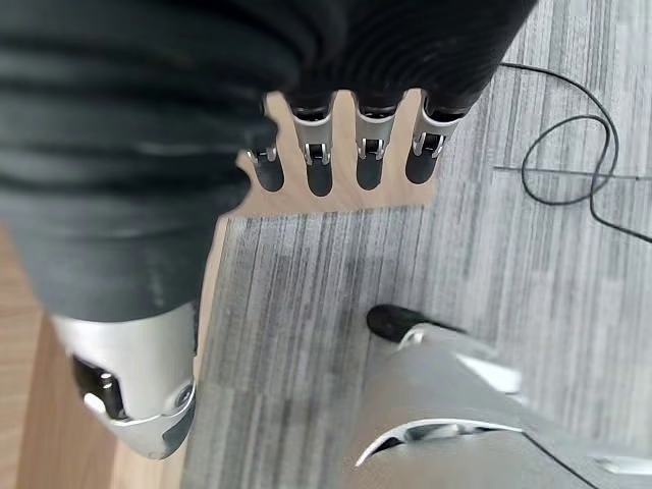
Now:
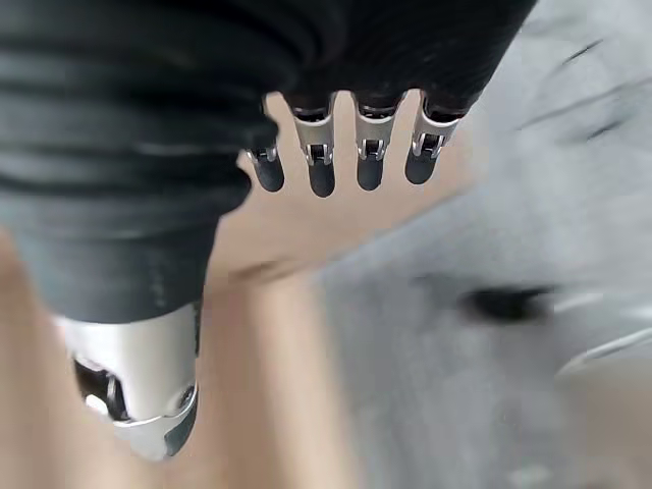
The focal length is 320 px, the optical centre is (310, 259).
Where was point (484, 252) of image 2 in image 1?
[407, 272]
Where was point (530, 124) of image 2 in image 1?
[493, 170]
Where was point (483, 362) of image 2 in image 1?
[367, 371]
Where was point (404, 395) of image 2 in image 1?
[286, 381]
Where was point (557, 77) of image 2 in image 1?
[534, 136]
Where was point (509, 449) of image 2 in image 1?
hidden
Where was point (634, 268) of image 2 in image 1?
[519, 332]
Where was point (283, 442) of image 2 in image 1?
hidden
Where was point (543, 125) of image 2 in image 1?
[503, 176]
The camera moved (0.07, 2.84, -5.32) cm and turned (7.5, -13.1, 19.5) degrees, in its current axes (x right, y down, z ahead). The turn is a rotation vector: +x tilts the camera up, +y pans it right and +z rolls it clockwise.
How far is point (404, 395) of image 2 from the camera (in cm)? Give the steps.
In image 1: (286, 381)
Lens distortion: small
Without the rotation = (286, 381) rotated by (-7.5, 13.1, -19.5) degrees = (413, 423)
Disparity in y = 423 - 395 = 28 px
Pixels from centre = 423 - 259 = 164 px
Depth = (focal length * move down - pixels from centre * move ahead) / disparity = (320 * 2.84 - 164 * (-5.32)) / 28 = (908.8 - (-872.48)) / 28 = 1781.28 / 28 = 63.6 cm
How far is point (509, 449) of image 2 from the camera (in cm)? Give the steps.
In image 1: hidden, so can't triangulate
Estimated depth: about 54.4 cm
